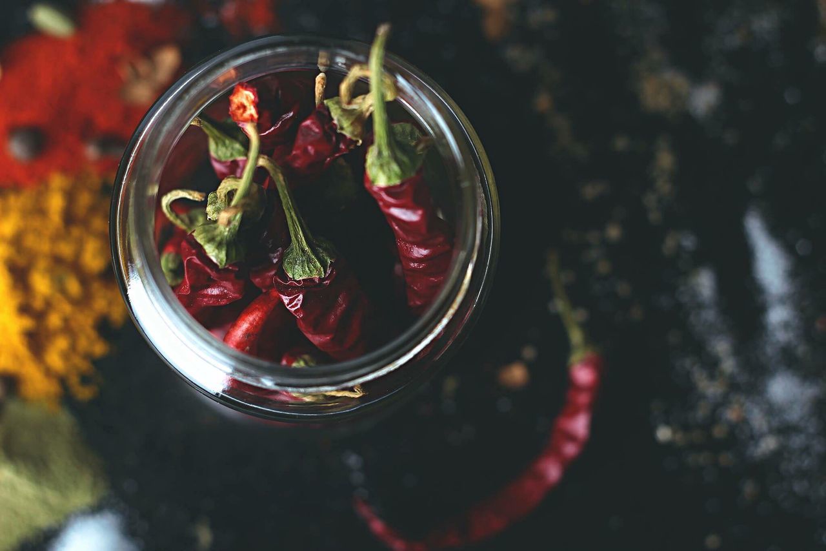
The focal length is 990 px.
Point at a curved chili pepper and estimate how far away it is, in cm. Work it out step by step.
Position in the image: (534, 472)
Edge pixels: (425, 550), (601, 358)
Span in the image = sqrt((601 - 425)^2 + (550 - 358)^2) = 260 px
Real span: about 7.4 cm
Depth = focal length * real span / span in the image = 990 * 7.4 / 260 = 28.2 cm
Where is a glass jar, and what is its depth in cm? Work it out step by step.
Position in the image: (262, 374)
Edge pixels: (114, 202), (487, 285)
Span in the image = sqrt((487 - 114)^2 + (285 - 202)^2) = 382 px
Real span: about 7.3 cm
Depth = focal length * real span / span in the image = 990 * 7.3 / 382 = 18.9 cm
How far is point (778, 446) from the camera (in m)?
0.29
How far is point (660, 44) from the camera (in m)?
0.29
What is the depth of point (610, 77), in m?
0.29
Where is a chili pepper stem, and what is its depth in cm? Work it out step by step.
Position in the image: (378, 94)
Edge pixels: (378, 26), (383, 155)
Span in the image = sqrt((383 - 378)^2 + (155 - 26)^2) = 129 px
Real span: about 2.2 cm
Depth = focal length * real span / span in the image = 990 * 2.2 / 129 = 16.9 cm
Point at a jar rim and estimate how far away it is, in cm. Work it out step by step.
Position in the image: (271, 369)
Edge pixels: (113, 203), (496, 233)
Span in the image = sqrt((496 - 113)^2 + (233 - 203)^2) = 384 px
Real span: about 7.2 cm
Depth = focal length * real span / span in the image = 990 * 7.2 / 384 = 18.6 cm
